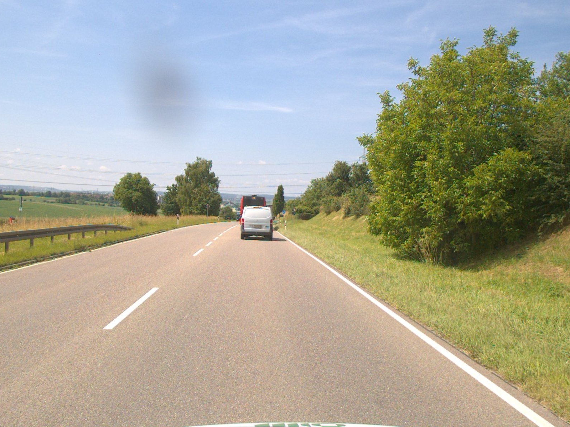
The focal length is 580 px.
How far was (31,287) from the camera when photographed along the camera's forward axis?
36.5 ft

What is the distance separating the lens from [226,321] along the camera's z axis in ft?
26.3

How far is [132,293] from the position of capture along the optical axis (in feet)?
34.2

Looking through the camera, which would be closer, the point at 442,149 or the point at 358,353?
the point at 358,353

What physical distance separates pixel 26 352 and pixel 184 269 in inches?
354

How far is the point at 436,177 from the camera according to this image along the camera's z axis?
61.9ft

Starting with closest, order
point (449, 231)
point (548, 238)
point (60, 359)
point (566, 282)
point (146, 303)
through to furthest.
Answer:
1. point (60, 359)
2. point (146, 303)
3. point (566, 282)
4. point (548, 238)
5. point (449, 231)

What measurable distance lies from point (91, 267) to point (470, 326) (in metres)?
11.0

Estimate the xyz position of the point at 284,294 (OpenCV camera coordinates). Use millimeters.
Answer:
(-16, 1451, 10790)

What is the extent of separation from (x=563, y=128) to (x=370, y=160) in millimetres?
6388

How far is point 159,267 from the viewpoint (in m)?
15.4

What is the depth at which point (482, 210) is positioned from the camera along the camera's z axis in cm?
1705

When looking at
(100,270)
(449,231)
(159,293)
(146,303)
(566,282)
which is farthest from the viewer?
(449,231)

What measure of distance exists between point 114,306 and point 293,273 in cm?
633

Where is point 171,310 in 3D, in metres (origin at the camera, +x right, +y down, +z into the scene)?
(-1.77, 1.43, 8.87)

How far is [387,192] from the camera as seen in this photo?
64.6 feet

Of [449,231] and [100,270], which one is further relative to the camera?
[449,231]

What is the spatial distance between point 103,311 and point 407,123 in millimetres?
14182

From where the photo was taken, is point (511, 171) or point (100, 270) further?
point (511, 171)

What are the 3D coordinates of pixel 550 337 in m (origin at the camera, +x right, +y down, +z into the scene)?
(2.88, 1.28, 6.33)

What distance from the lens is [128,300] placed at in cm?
967

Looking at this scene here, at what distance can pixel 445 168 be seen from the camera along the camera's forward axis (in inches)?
721

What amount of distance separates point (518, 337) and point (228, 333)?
338 centimetres
